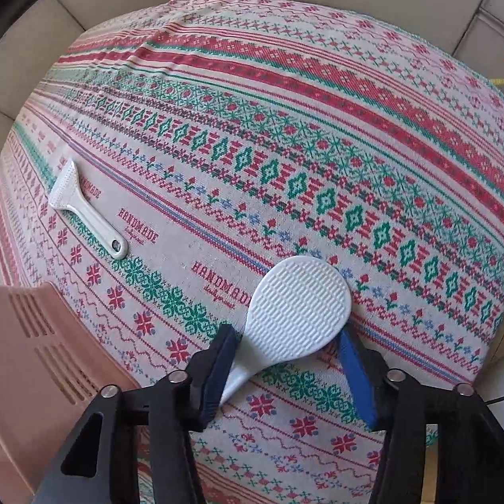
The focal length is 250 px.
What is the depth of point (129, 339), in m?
0.129
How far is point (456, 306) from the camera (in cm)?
12.0
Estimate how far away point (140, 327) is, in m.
0.130
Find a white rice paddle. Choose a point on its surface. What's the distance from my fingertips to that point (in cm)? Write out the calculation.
Where the fingertips would meet: pixel (287, 329), depth ≈ 13.1 cm
White rice paddle: pixel (300, 305), depth ≈ 12.1 cm
Ahead = object depth - fingertip depth = 12.1 - 13.1 = -1.0 cm
Right of the fingertips ≈ 0.7 cm
Down from the fingertips ≈ -1.5 cm
Straight-line distance = sqrt(ahead^2 + right^2 + down^2) = sqrt((-1.0)^2 + 0.7^2 + (-1.5)^2) = 1.9 cm
